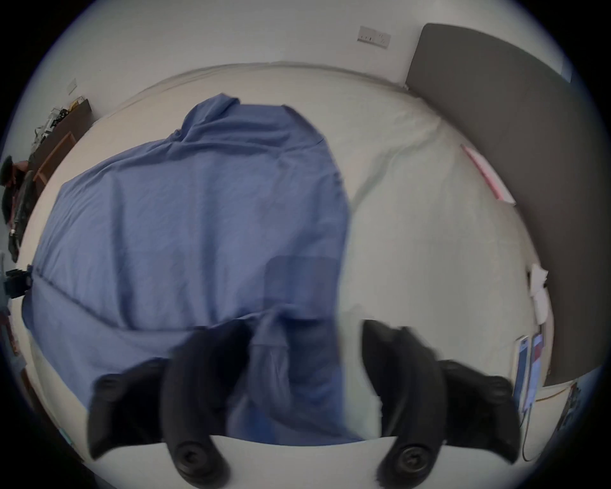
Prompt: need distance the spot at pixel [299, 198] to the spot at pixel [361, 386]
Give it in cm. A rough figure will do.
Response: 17 cm

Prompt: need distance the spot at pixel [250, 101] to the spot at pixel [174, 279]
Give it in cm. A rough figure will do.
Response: 36 cm

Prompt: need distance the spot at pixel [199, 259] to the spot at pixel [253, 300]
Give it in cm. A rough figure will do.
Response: 6 cm

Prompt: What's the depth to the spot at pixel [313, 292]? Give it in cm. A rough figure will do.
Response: 17 cm

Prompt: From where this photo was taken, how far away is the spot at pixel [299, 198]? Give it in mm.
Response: 167 mm

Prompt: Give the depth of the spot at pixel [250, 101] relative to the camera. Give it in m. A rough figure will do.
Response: 0.28 m

